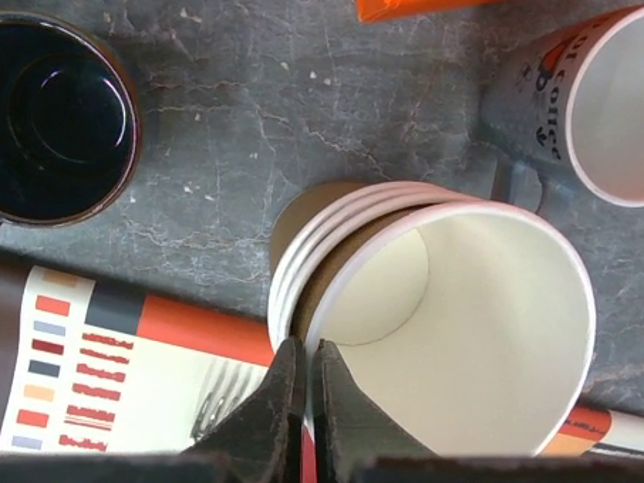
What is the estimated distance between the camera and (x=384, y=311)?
22.2cm

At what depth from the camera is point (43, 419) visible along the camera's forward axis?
0.271m

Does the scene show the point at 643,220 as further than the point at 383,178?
Yes

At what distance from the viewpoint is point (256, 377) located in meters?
0.278

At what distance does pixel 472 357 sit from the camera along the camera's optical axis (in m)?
0.194

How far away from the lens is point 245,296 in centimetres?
27.7

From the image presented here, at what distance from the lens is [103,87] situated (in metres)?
0.230

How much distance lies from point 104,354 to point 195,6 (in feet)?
0.539

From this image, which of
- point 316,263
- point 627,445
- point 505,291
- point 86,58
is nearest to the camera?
point 316,263

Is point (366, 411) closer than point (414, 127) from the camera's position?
Yes

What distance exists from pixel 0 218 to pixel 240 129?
0.114 metres

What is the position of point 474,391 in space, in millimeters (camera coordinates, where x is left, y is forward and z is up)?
(-51, 185, -51)

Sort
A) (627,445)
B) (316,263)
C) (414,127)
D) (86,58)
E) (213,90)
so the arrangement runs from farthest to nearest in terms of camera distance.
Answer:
1. (627,445)
2. (414,127)
3. (213,90)
4. (86,58)
5. (316,263)

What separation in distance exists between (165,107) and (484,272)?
0.154 m

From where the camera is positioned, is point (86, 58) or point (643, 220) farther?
point (643, 220)

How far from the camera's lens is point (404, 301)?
0.730 feet

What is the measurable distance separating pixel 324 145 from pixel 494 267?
0.365 feet

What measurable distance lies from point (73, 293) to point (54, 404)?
2.61 inches

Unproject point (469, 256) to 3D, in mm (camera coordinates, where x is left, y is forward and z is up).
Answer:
(-52, 197, -5)

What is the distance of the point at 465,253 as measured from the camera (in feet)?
0.653

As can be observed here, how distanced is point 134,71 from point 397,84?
0.118 metres

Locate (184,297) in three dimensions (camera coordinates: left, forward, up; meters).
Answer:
(0.068, 0.272, -0.028)

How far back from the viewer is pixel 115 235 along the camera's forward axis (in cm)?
25.8
